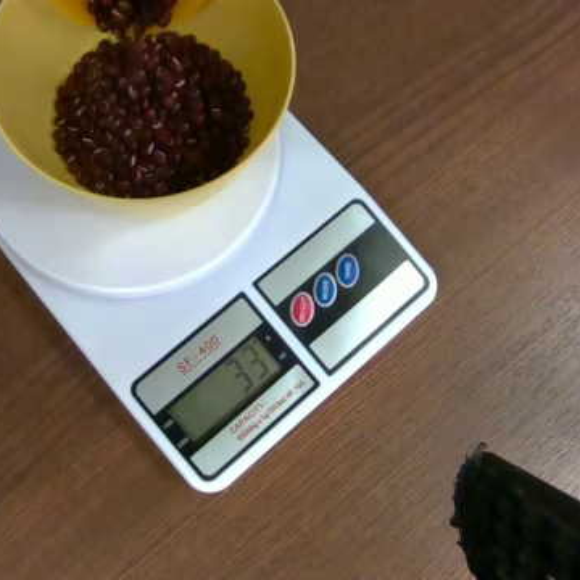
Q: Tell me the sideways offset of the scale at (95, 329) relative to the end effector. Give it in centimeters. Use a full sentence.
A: To be in line with the scale at (95, 329), the fingertips should slide 5.7 centimeters left.
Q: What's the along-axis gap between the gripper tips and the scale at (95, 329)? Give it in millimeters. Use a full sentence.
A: The scale at (95, 329) lies ahead of the gripper tips, along the gripper axis, by 135 millimeters.
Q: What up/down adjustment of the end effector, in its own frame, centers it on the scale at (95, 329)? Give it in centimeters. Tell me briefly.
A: Move the gripper 4.8 centimeters down.
